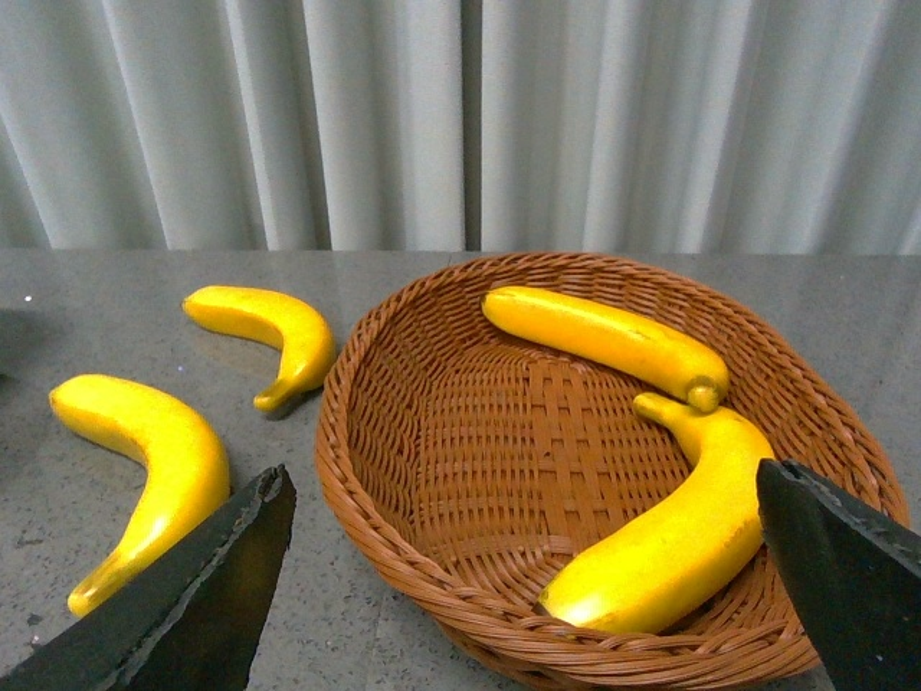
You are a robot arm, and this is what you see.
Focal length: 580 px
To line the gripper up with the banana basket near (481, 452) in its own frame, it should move 0.3 cm right and 14.7 cm down.
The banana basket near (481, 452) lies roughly 23.5 cm from the fingertips.
